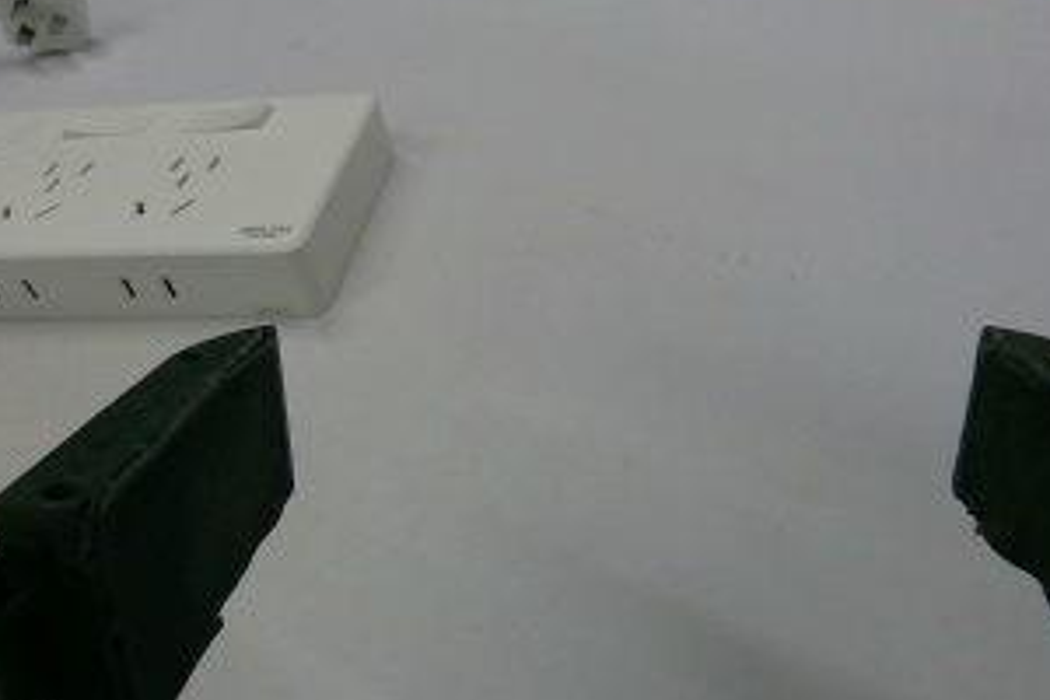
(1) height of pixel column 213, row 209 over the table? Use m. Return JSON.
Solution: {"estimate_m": 0.023}
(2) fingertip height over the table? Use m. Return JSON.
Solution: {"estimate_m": 0.057}
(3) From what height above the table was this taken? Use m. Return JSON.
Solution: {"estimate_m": 0.139}
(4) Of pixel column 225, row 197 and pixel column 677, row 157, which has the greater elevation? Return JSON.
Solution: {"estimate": "pixel column 225, row 197"}
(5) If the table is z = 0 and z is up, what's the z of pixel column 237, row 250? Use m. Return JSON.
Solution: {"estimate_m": 0.022}
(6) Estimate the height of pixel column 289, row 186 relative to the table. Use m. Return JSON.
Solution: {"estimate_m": 0.023}
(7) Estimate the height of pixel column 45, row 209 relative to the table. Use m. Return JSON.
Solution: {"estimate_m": 0.023}
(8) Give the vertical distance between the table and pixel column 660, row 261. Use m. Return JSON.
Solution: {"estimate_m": 0.000}
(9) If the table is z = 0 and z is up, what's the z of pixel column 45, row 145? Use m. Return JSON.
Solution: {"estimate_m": 0.024}
